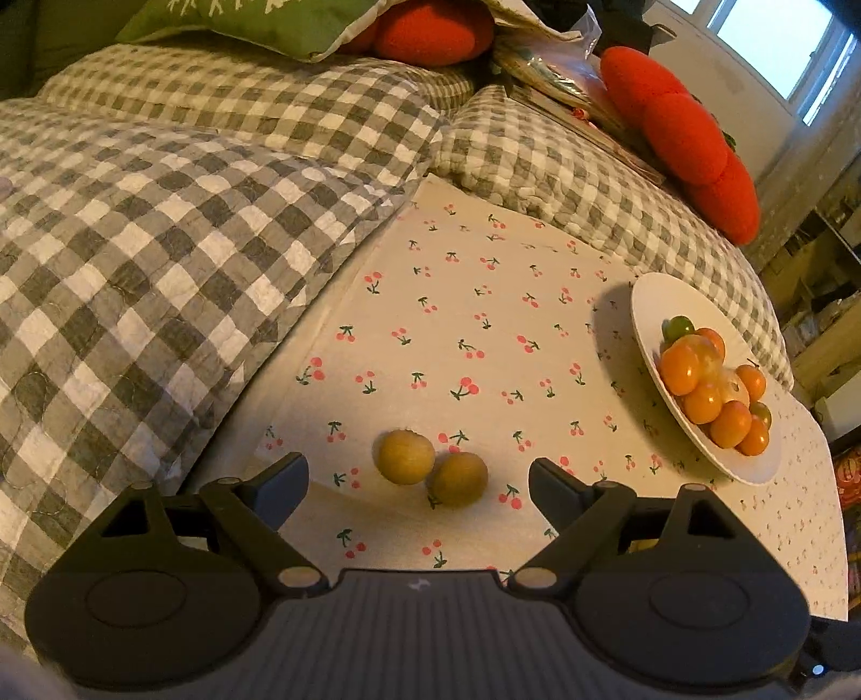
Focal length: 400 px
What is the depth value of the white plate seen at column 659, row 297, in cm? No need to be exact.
about 30 centimetres
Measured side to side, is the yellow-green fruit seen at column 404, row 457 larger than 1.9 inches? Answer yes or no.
no
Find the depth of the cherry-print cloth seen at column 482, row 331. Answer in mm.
about 255 millimetres
